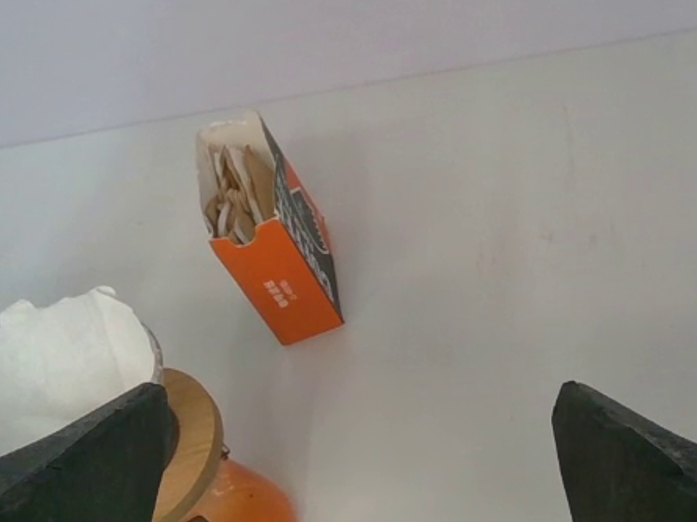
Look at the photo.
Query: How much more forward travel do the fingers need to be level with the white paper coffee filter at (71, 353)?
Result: 10.4 centimetres
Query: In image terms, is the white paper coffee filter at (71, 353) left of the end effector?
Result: yes
